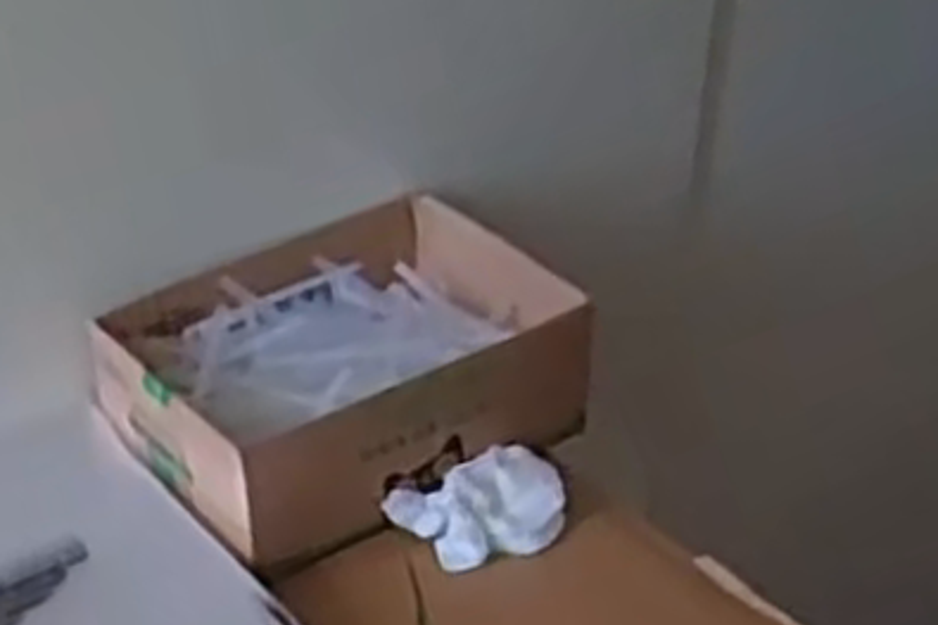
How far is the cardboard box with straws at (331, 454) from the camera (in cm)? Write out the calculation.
Opposite edges: (149, 470), (570, 282)
Actual span ~ 20.4 cm
Span in the image = sqrt((570 - 149)**2 + (470 - 282)**2) = 461 px
Focal length ~ 1650 px
Depth = focal length * actual span / span in the image = 1650 * 20.4 / 461 = 73.0 cm
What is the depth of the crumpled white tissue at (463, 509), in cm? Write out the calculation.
Opposite edges: (392, 525), (552, 463)
Actual span ~ 7.1 cm
Span in the image = sqrt((552 - 392)**2 + (525 - 463)**2) = 172 px
Depth = focal length * actual span / span in the image = 1650 * 7.1 / 172 = 68.1 cm
